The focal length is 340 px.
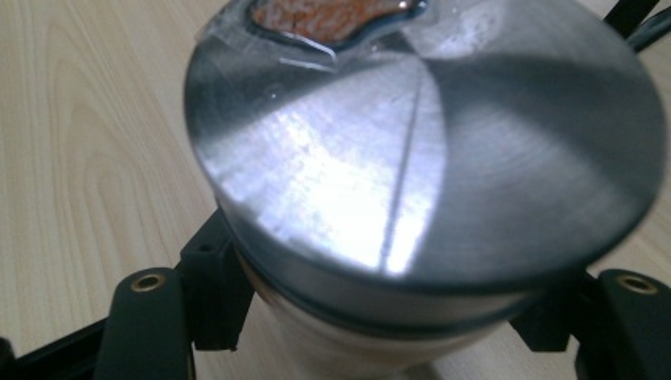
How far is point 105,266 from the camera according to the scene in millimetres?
139

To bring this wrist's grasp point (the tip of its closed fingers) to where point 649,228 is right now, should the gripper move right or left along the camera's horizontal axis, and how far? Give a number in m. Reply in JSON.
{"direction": "right", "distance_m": 0.130}

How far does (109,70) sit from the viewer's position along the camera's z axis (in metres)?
0.20

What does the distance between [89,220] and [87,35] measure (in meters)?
0.14

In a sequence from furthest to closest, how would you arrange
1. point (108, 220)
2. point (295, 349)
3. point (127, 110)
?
point (127, 110) → point (108, 220) → point (295, 349)

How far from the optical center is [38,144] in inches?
6.70

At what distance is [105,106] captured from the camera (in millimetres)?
184

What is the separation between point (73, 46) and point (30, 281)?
0.488ft

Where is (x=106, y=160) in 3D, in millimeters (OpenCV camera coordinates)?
(-110, -15, 166)

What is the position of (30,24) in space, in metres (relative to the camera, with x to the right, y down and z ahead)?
(-0.194, -0.106, 0.219)

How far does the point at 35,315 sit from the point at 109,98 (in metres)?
0.11

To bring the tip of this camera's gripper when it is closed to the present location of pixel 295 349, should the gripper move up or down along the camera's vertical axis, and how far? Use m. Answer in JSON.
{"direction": "down", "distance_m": 0.049}

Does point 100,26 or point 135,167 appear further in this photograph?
point 100,26

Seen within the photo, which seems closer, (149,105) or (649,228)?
(649,228)

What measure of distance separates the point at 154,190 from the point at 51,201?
0.04 meters

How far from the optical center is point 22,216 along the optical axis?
0.493 feet

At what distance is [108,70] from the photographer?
198 mm

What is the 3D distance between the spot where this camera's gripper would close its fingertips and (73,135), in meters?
0.16

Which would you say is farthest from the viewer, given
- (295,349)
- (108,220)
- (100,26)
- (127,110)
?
(100,26)

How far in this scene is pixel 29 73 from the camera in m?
0.20

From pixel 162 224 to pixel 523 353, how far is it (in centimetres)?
15.3

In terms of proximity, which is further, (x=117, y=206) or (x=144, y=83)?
(x=144, y=83)

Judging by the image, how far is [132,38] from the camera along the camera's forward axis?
21.3 cm

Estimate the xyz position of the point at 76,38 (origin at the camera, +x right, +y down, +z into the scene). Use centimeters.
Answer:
(-16.1, -9.5, 21.2)

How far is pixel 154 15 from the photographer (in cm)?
22.5

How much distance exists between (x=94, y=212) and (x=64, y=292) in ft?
0.11

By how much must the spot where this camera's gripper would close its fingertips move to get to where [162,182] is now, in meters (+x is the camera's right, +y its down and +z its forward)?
(-0.089, -0.012, 0.047)
